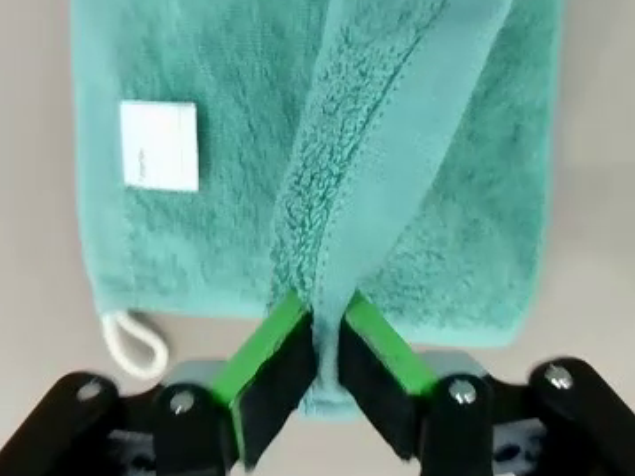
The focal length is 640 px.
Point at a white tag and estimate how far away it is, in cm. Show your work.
Pixel: (158, 146)
Edge pixels: (158, 102), (158, 189)
Size in the image = 189 − 102 = 87 px
Real size ≈ 3.4 cm
Distance from the camera = focal length × real size ÷ size in the image = 640 × 3.4 ÷ 87 = 25.0 cm
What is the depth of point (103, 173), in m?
0.240
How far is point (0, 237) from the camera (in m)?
0.245
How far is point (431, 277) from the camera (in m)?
0.253
